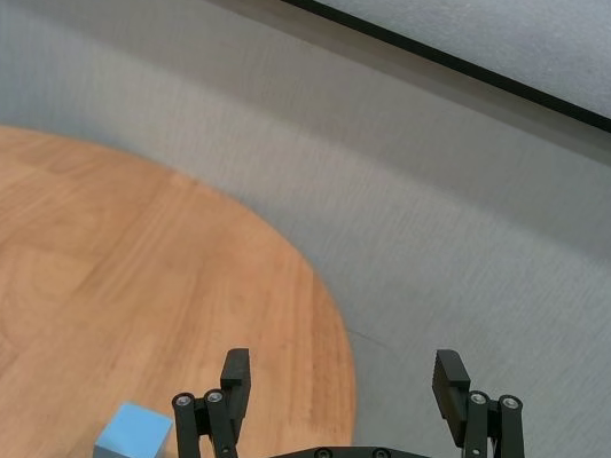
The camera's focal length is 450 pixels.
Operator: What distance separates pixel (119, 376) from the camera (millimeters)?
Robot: 299
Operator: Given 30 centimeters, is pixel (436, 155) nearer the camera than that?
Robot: nope
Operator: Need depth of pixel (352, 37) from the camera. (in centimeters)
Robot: 48.4
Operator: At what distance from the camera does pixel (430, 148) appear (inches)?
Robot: 19.8
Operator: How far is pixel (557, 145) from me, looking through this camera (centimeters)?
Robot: 46.5
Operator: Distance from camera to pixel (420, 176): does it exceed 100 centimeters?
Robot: nope
